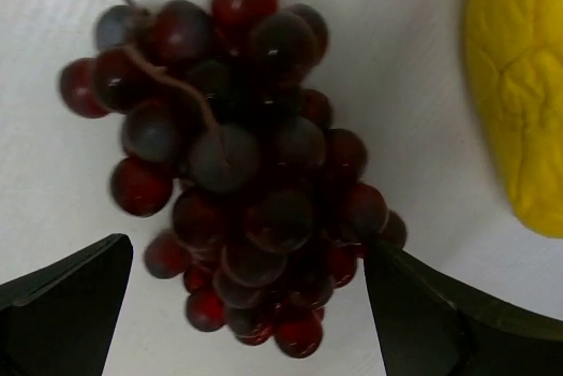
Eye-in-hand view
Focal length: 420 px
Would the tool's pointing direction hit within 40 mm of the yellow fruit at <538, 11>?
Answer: No.
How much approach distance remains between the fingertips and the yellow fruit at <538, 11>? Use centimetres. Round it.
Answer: Approx. 4 cm.
